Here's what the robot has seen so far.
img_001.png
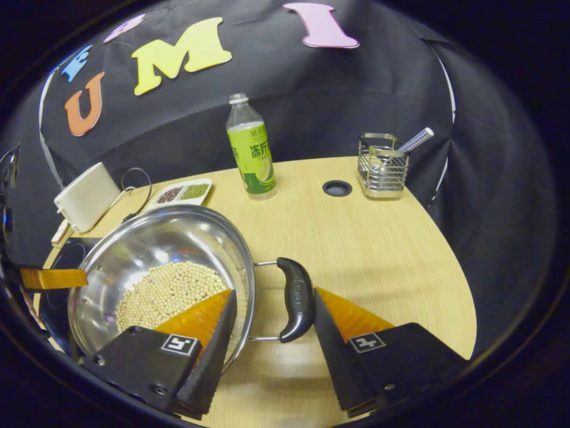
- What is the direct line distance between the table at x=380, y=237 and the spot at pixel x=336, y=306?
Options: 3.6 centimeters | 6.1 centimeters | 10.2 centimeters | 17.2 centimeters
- 17.2 centimeters
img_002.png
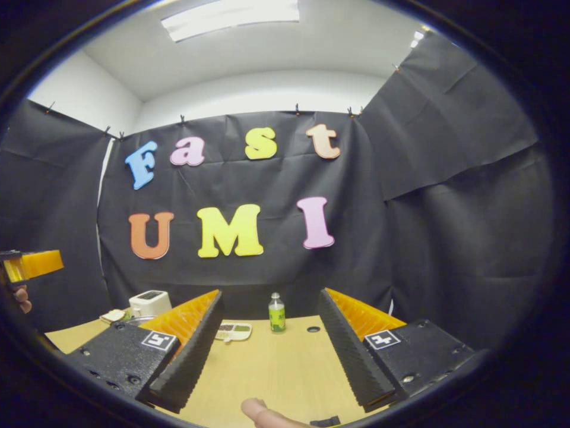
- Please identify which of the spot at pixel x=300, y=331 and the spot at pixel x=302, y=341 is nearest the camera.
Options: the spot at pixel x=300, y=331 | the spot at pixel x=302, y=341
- the spot at pixel x=302, y=341
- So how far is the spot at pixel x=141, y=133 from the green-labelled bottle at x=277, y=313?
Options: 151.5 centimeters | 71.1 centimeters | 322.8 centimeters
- 151.5 centimeters
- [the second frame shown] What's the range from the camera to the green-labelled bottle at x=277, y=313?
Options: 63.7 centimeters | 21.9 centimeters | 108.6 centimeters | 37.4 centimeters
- 63.7 centimeters
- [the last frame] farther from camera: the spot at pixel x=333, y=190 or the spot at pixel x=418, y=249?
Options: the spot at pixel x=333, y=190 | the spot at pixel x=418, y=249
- the spot at pixel x=333, y=190
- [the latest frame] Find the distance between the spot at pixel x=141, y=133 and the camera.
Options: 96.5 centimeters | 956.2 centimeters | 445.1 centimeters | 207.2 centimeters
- 96.5 centimeters
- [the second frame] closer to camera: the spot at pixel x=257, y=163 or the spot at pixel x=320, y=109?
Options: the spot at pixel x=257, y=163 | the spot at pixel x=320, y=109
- the spot at pixel x=257, y=163
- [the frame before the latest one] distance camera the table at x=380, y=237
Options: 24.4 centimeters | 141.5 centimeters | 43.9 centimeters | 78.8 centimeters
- 24.4 centimeters
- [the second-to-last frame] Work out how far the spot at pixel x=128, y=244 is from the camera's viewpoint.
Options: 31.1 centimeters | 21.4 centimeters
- 21.4 centimeters
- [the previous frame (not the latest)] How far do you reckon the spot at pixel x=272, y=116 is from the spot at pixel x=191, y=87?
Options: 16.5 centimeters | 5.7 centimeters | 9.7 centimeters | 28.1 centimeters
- 28.1 centimeters
